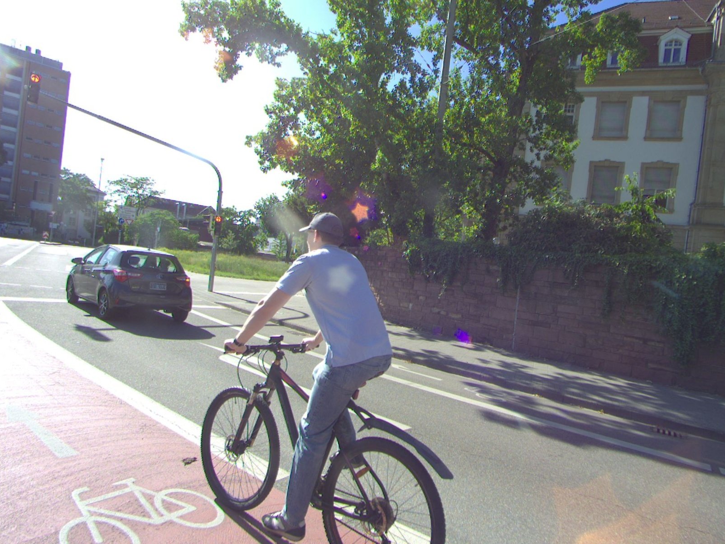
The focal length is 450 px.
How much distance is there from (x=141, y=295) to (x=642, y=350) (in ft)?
34.0

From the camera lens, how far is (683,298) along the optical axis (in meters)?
8.39

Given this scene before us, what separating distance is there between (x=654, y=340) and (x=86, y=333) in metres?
10.7

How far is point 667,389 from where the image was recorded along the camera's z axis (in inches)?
326

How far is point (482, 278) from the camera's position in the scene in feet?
38.7

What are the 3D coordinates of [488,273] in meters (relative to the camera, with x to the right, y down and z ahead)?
(3.36, 0.04, 11.64)

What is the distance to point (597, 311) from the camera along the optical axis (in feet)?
31.5

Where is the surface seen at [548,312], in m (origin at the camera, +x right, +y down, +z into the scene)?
(4.46, 0.92, 10.34)

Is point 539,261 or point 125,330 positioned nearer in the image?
point 125,330

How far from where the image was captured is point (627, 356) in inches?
360

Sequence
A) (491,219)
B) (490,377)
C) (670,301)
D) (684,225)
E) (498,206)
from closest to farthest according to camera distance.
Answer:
(490,377) < (670,301) < (498,206) < (491,219) < (684,225)

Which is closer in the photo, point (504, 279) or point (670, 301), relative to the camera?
point (670, 301)

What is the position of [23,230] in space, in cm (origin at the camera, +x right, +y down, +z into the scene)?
(-6001, -691, 8426)

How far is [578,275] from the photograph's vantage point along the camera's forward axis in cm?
991

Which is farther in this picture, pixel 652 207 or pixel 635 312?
pixel 652 207

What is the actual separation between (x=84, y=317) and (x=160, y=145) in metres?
9.67

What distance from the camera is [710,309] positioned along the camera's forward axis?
8101 millimetres

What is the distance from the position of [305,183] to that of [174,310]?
9562 millimetres

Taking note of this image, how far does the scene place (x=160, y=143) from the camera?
17.3 meters

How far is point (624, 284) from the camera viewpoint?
29.9 ft

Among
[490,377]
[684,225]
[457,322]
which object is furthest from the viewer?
[684,225]

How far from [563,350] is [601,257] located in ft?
7.23

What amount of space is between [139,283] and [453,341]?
7.51 m
